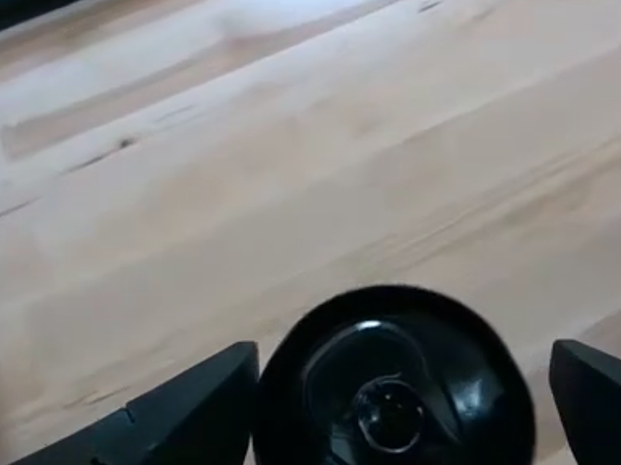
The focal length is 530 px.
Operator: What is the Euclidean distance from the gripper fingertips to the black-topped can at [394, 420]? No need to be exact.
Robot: That's about 2 centimeters.
